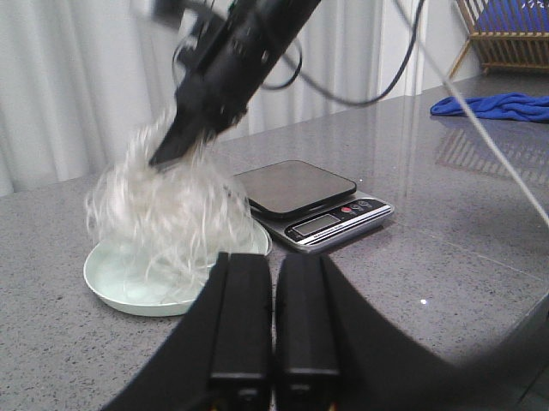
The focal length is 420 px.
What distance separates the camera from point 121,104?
2.441 feet

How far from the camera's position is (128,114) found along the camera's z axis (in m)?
0.753

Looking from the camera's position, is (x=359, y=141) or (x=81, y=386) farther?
(x=359, y=141)

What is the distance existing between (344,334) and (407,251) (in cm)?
39.5

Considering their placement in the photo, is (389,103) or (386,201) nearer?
(386,201)

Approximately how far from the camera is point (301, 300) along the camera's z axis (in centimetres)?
9.5

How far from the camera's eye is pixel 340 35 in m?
1.016

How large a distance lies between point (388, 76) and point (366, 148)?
471 mm

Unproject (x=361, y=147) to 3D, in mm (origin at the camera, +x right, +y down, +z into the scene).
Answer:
(163, -73, 794)

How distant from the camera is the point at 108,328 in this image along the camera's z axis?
36.1 cm

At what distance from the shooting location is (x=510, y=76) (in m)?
1.404

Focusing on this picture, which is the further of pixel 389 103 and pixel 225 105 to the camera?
pixel 389 103

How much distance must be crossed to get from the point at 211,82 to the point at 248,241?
163 mm

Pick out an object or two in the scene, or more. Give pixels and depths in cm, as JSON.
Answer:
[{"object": "wooden rack", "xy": [506, 35], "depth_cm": 134.3}]

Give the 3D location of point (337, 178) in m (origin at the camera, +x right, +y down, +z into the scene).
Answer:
(0.083, -0.011, 0.557)

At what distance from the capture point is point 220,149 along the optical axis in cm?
83.5

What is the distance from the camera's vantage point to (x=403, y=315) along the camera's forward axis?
0.357 meters

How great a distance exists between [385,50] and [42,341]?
105.5 centimetres
